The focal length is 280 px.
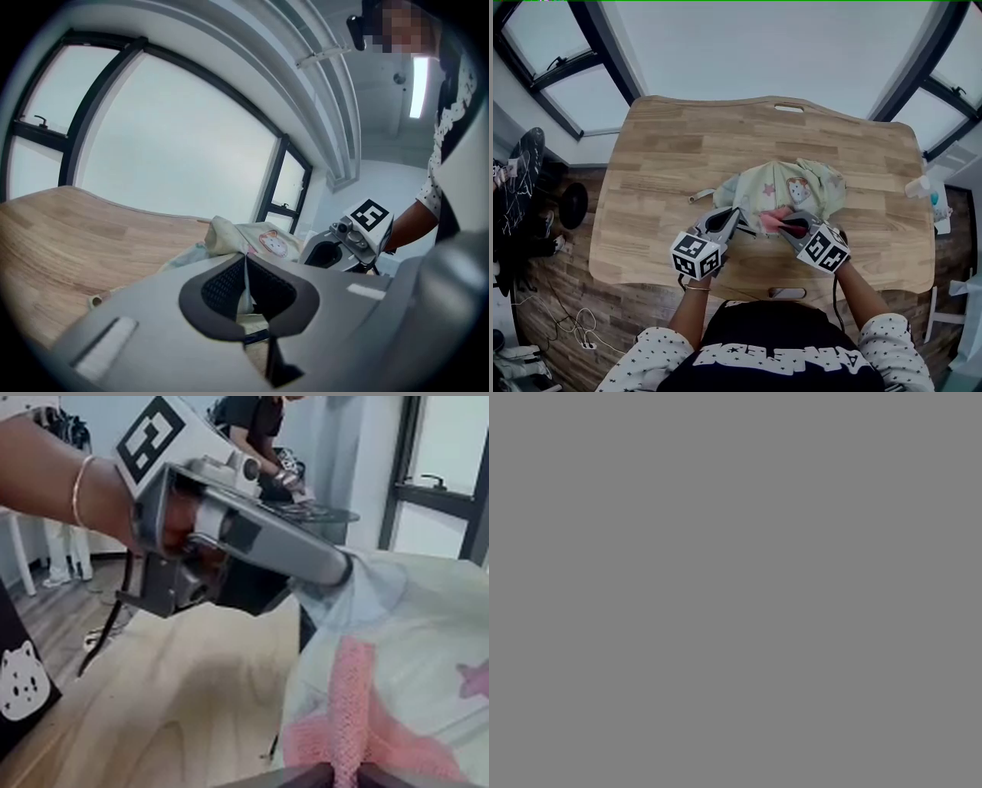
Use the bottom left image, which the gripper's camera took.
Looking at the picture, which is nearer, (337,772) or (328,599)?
(337,772)

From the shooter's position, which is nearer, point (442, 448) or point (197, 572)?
point (197, 572)

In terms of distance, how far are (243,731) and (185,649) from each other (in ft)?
0.426

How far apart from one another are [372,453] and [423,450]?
1.071 ft

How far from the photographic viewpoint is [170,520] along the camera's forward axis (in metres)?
0.192

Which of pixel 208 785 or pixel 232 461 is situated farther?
pixel 232 461

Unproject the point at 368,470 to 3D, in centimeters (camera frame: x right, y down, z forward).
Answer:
(73.8, -80.6, 159.7)

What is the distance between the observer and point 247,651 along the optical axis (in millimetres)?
297

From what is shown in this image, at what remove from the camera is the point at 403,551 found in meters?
1.576

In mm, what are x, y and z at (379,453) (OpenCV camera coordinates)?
(790, -913, 1545)

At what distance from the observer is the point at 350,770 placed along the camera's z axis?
0.283 feet

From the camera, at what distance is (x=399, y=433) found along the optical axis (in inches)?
57.92

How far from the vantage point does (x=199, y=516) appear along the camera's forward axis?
0.631 feet

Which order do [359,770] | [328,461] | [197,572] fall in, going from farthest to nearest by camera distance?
[328,461], [197,572], [359,770]

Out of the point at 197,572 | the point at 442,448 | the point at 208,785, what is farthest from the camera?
the point at 442,448

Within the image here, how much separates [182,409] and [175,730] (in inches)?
8.81

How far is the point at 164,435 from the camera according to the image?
0.584 ft

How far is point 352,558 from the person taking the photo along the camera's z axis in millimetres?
166

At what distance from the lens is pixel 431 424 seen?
1231 mm

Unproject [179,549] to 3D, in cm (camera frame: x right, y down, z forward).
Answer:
(-4.7, -3.0, 20.8)

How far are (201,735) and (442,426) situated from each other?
172.3 cm

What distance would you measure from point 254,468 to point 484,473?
1.064 meters

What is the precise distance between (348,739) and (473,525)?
1146mm
